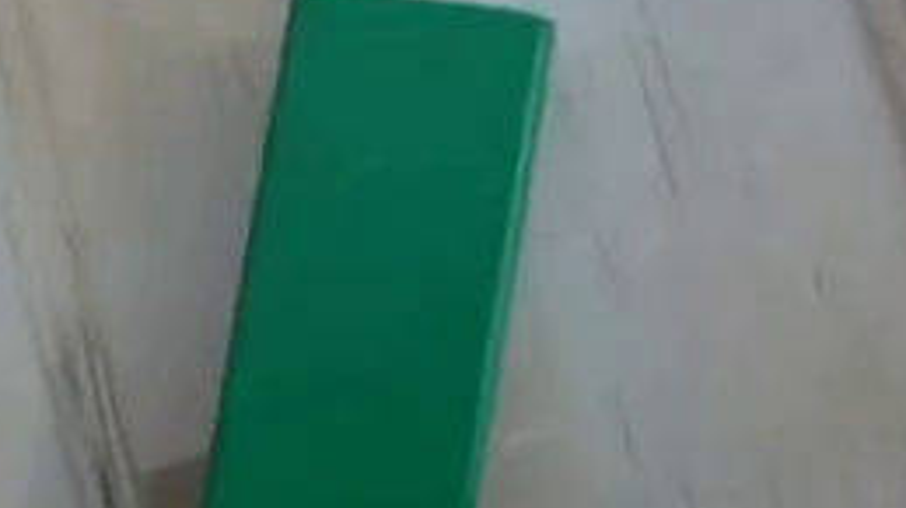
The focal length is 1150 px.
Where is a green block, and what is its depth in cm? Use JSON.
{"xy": [404, 120], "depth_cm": 10.1}
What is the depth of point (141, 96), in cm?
11.9
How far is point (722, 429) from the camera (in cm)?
11.1
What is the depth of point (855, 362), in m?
0.110
